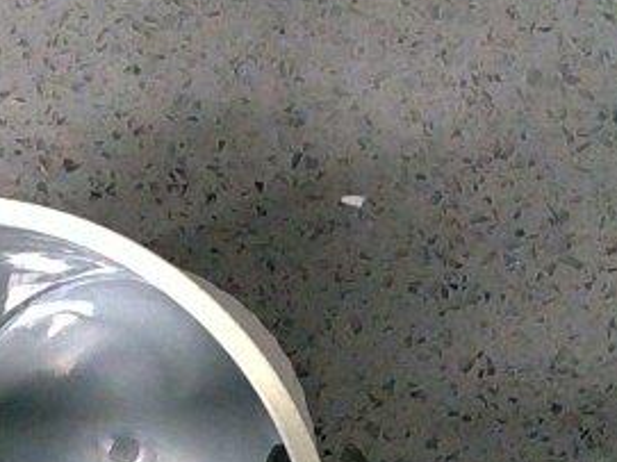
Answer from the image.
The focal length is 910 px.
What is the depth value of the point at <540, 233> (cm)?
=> Around 18.8cm.
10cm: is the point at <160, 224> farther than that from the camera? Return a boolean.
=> true
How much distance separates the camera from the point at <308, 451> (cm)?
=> The camera is 8.8cm from the point at <308, 451>.
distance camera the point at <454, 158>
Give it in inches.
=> I'd estimate 7.5in.
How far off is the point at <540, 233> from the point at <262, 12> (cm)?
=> Just about 7.3cm.
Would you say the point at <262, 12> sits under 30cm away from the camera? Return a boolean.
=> true
